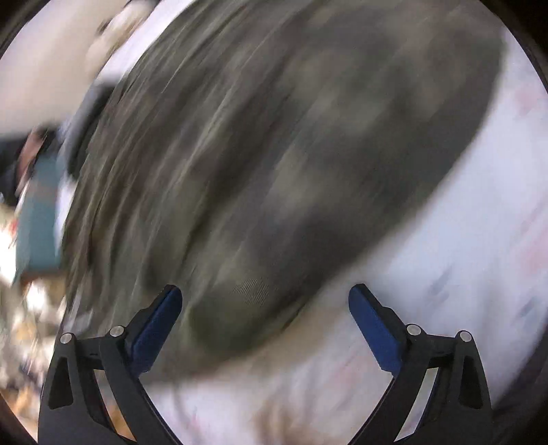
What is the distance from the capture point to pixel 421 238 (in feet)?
0.279

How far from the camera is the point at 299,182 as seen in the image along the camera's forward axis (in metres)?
0.115

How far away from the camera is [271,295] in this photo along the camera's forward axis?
0.119 meters

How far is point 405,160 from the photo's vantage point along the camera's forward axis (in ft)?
0.291

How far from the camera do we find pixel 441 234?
8.0 centimetres

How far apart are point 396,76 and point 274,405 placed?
24.4cm

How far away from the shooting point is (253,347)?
0.127m

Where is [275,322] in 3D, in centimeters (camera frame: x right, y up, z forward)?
(0.7, -5.8, 12.0)

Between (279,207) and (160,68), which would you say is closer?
(279,207)

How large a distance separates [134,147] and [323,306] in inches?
9.51

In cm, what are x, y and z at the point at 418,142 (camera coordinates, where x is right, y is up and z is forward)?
(8.3, 4.6, 8.5)

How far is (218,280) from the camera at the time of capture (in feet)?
0.430

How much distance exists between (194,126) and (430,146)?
0.176 m

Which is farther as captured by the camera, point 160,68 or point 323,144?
point 160,68

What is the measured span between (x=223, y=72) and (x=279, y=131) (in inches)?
3.76

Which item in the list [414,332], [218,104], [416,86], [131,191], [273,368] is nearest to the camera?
[414,332]

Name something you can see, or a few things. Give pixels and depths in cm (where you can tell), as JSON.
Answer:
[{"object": "pants", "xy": [274, 154], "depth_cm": 12.3}, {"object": "white sheet", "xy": [462, 257]}]

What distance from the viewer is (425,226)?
84mm
